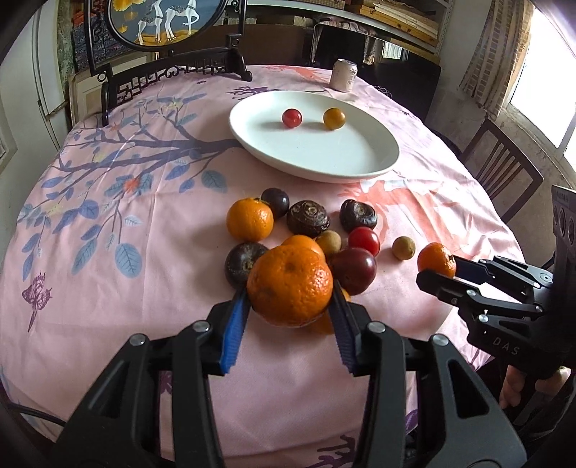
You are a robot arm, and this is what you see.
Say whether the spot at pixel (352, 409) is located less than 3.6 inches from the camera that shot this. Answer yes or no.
no
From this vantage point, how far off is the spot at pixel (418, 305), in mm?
~177 millimeters
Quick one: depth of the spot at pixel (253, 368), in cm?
~13.4 centimeters
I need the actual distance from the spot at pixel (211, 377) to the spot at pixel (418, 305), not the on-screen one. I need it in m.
~0.191 meters
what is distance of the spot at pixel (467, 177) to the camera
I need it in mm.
~330 millimeters
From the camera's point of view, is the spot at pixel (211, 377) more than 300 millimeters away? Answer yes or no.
no
